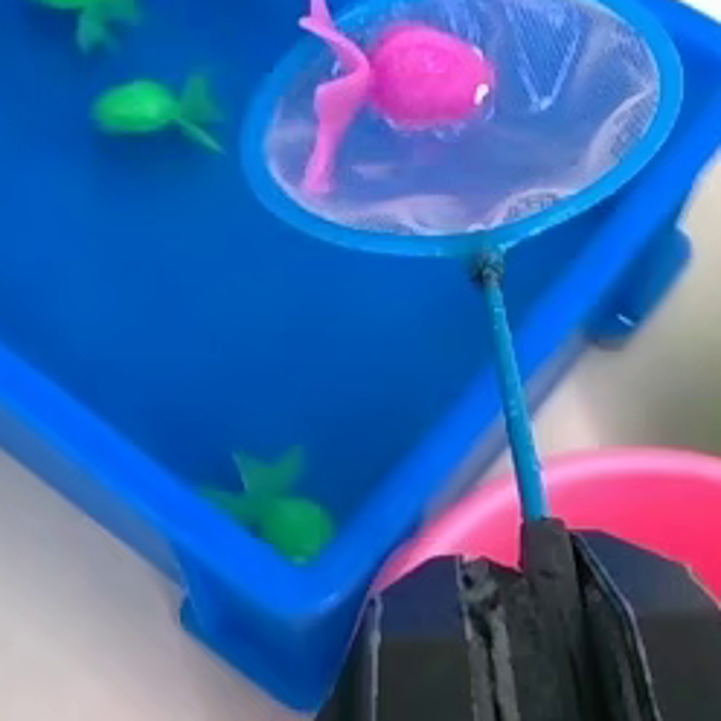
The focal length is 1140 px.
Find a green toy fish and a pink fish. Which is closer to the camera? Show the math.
Green toy fish: pixel (141, 106), depth ≈ 31.7 cm
Pink fish: pixel (423, 77), depth ≈ 20.8 cm
Depths: 20.8 < 31.7
Closer: pink fish
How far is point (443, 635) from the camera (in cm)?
7.4
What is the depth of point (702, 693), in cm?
6.7
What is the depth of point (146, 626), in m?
0.28
